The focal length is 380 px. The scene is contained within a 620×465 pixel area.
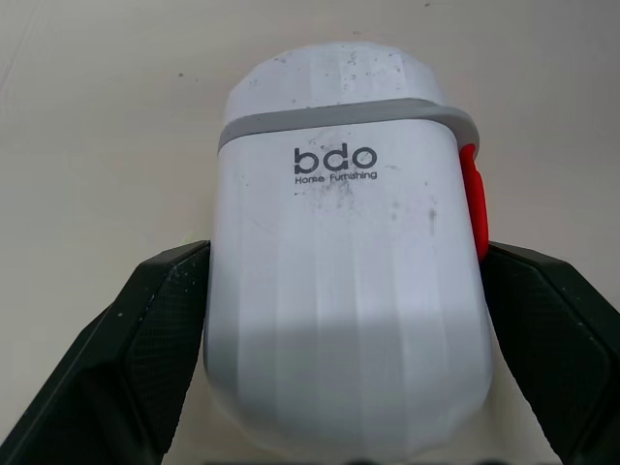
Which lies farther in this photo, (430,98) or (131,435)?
(430,98)

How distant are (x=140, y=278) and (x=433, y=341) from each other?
5.7 centimetres

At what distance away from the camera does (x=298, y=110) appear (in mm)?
92

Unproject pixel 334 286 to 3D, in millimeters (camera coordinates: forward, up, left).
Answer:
(73, -10, -5)

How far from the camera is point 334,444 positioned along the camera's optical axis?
68 millimetres

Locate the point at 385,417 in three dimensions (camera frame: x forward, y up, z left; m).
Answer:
(0.066, -0.033, -0.013)

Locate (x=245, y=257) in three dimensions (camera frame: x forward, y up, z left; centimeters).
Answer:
(7.9, -0.5, 1.3)

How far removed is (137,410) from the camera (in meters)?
0.061

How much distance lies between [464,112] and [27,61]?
0.704 feet

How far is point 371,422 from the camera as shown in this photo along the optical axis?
0.219 ft

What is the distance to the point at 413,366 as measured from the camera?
0.220 ft

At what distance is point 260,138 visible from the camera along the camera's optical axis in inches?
3.60

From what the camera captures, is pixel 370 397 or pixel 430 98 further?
pixel 430 98

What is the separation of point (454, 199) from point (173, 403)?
7.1 cm

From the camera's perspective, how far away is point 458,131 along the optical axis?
94 millimetres

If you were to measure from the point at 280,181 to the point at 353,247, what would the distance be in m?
0.023

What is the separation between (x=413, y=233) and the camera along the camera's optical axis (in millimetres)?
76

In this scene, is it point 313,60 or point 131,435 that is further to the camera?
point 313,60

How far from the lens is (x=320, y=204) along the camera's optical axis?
8.1 cm

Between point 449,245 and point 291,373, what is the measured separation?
3.9cm
